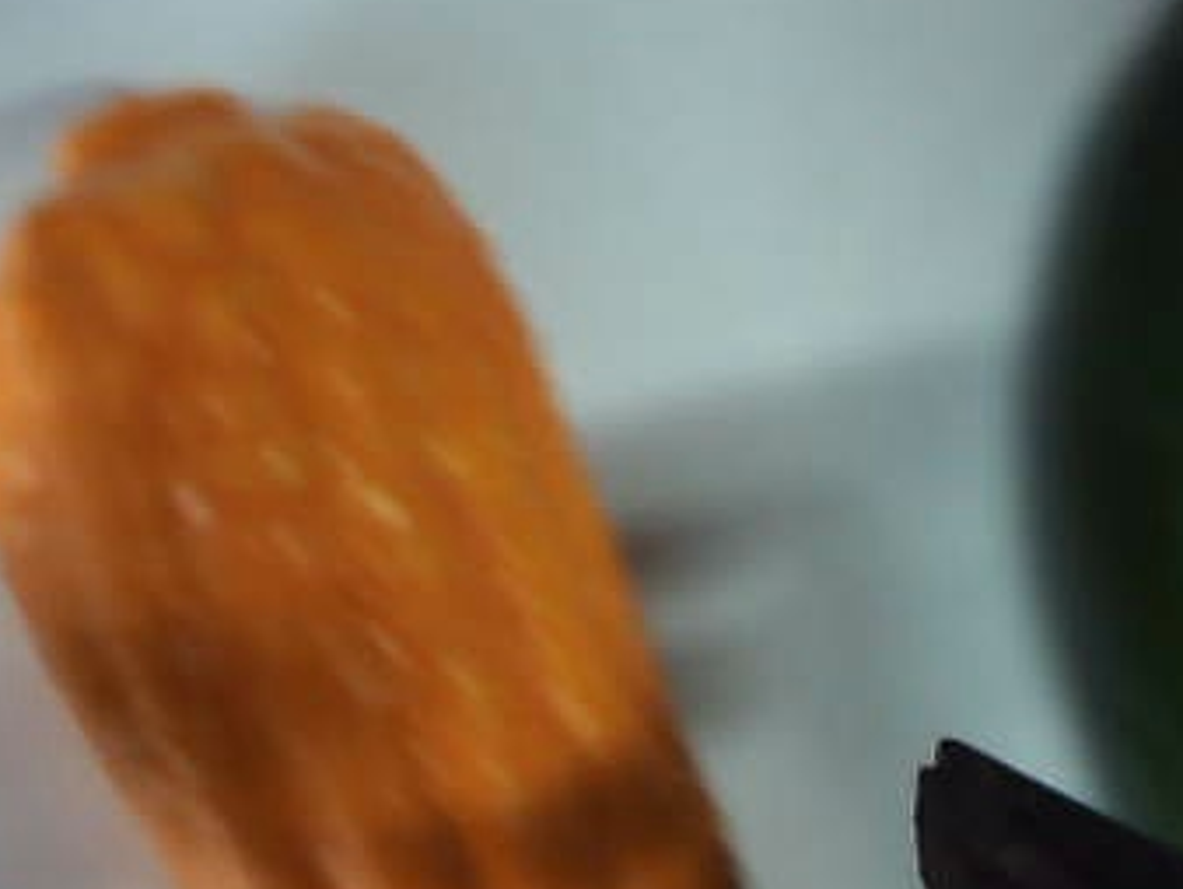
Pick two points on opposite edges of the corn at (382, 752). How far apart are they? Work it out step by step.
Physical size ≈ 4.8 cm
Opposite edges: (152, 849), (653, 640)
Apparent size = sqrt((653 - 152)^2 + (849 - 640)^2) = 543 px
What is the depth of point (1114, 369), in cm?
18.0
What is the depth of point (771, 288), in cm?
18.6
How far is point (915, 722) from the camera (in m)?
0.19
